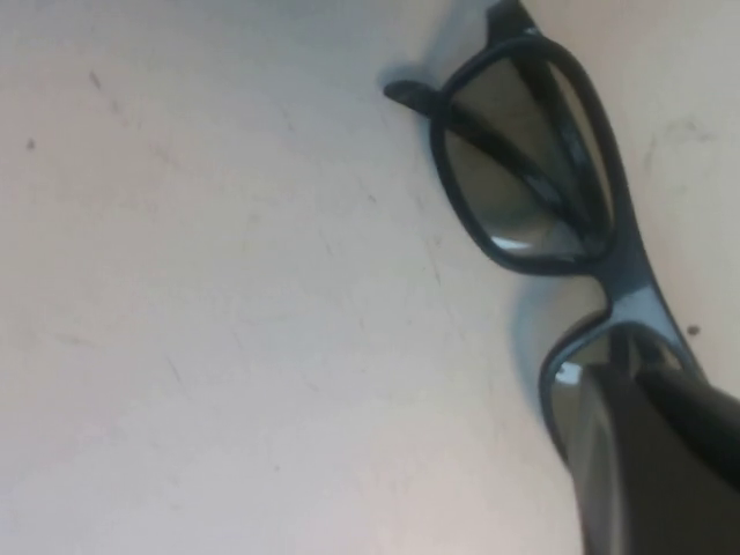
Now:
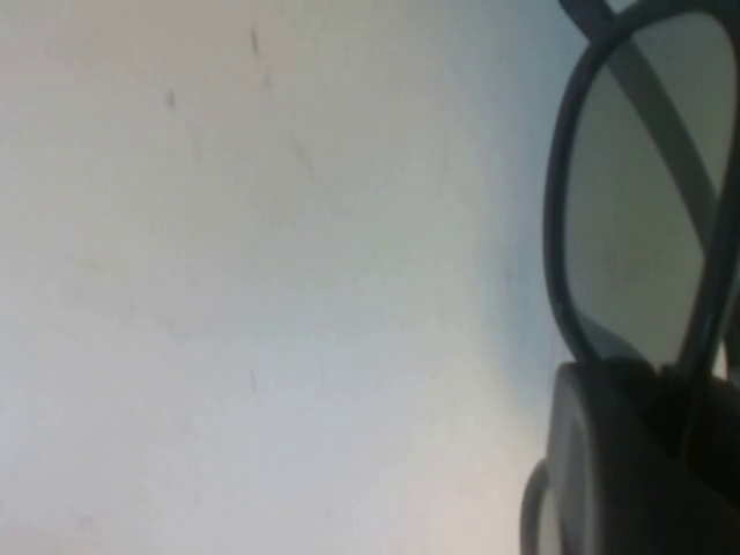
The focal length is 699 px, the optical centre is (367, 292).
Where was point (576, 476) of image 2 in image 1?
on the gripper
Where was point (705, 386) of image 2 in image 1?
on the gripper
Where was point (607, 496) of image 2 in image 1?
on the gripper
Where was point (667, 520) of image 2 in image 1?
on the gripper
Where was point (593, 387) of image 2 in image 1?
on the gripper
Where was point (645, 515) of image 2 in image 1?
on the gripper
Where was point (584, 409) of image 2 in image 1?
on the gripper
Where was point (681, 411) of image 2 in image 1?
on the gripper
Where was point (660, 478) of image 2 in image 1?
on the gripper
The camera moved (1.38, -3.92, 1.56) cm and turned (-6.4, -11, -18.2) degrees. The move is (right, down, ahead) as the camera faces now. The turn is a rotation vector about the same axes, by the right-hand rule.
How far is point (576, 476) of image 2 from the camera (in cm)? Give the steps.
In image 1: it moves with the camera, so can't triangulate
Estimated depth ≈ 7.9 cm
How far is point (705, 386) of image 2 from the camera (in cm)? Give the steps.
In image 1: it moves with the camera, so can't triangulate
Estimated depth ≈ 10.4 cm
